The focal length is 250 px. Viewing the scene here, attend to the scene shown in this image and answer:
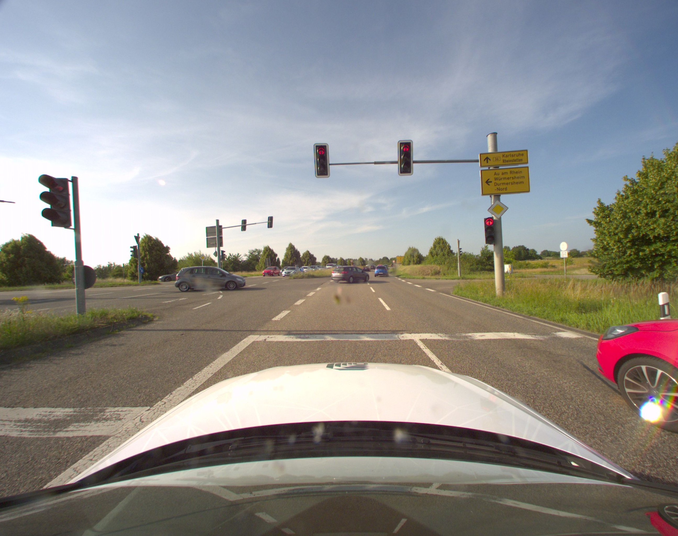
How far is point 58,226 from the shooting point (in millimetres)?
5917

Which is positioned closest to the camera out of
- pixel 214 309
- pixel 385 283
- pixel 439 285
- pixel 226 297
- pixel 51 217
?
pixel 51 217

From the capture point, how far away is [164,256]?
40912 millimetres

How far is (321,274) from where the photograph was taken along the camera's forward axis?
107 feet

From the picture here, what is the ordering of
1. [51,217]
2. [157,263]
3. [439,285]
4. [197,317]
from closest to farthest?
[51,217] → [197,317] → [439,285] → [157,263]

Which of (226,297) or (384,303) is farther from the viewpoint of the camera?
(226,297)

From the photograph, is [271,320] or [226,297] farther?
[226,297]

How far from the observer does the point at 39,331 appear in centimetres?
499

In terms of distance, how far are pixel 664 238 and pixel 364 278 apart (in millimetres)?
18120

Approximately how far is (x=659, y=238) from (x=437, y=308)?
45.7 feet

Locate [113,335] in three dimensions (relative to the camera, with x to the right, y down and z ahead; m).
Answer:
(-5.35, 1.57, 5.88)

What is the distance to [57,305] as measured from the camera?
11.1 m

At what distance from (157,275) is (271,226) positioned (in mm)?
24929

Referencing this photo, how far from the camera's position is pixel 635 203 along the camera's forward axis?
12253mm

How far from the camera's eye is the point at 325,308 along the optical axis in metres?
8.95

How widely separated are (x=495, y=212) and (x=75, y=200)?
1396 cm

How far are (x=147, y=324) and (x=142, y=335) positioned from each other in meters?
1.35

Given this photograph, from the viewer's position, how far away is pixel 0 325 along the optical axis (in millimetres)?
4612

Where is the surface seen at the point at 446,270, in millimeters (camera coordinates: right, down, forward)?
(12587, 498, 31218)

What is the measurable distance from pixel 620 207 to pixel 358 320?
15.3m

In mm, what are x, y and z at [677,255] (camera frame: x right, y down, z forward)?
(14811, -474, 11266)

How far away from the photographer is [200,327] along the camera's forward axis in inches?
256

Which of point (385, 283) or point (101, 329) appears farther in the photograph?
point (385, 283)
